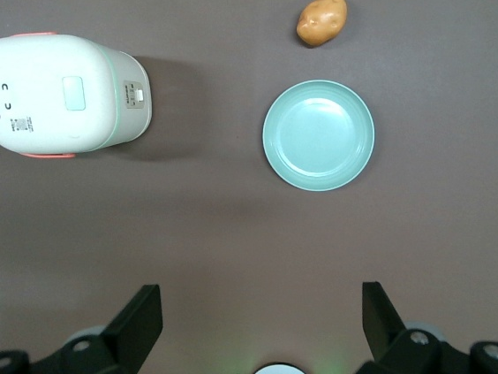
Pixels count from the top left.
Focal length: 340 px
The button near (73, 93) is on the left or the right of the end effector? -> Pretty sure it's left.
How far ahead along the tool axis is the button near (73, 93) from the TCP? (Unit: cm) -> About 30.9 cm.
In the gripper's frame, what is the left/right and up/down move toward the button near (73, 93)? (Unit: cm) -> It's 27.5 cm to the left and 10.7 cm up.
